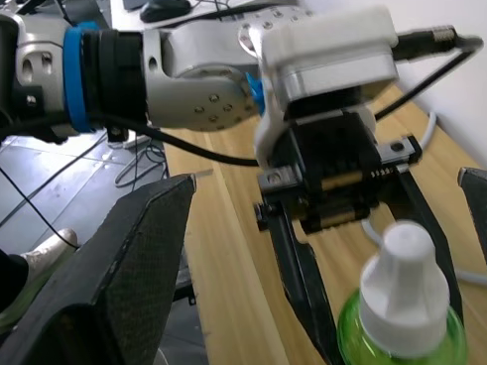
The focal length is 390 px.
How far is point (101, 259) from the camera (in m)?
0.064
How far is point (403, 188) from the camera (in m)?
0.185
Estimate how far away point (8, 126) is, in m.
0.201
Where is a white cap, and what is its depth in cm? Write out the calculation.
Location: (405, 293)
Opposite edges: (360, 287), (448, 290)
Size in pixels = √((448 - 360)² + (290 - 287)²) = 88 px
Physical size ≈ 2.6 cm
Depth = focal length · physical size / size in pixels = 390 · 2.6 / 88 = 11.5 cm
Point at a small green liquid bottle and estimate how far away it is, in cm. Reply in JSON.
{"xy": [400, 329], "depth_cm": 11.4}
